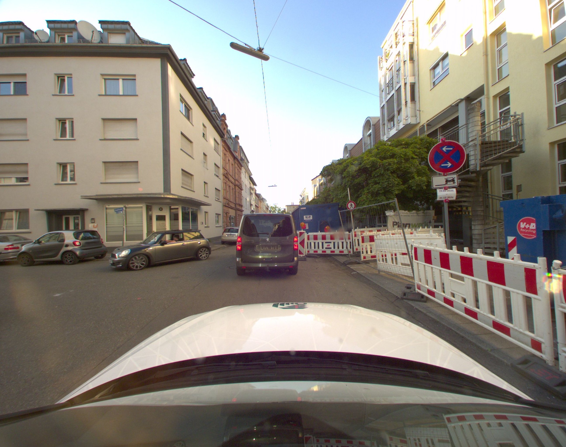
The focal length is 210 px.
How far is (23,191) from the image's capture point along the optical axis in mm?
13046

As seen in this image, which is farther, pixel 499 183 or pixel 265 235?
pixel 499 183

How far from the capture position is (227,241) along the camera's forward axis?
56.1 ft

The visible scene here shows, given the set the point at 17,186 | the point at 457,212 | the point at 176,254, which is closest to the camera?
the point at 176,254

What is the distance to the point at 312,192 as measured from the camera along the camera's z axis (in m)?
60.3

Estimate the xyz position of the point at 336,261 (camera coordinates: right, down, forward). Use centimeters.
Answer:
(203, 159, 867)

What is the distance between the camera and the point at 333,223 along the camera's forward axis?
37.8 feet

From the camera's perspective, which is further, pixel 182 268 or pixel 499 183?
pixel 499 183

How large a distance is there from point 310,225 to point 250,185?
4475 cm

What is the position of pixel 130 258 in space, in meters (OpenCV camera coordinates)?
(-5.52, 1.26, 7.49)

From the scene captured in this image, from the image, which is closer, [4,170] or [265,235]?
[265,235]

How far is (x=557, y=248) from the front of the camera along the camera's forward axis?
294 cm

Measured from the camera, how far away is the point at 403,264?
205 inches

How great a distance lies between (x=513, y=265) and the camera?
227 cm

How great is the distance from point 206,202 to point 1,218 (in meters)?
12.1

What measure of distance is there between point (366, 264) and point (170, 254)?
738cm

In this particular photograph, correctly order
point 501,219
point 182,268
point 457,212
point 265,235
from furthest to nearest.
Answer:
point 457,212 → point 182,268 → point 265,235 → point 501,219

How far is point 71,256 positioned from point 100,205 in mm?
5027

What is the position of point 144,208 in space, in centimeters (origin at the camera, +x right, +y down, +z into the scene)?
(-899, -84, 1339)

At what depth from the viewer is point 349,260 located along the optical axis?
783 centimetres

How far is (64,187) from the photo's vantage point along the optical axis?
13.1 metres

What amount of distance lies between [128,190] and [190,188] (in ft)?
14.7

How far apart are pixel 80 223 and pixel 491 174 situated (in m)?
24.9
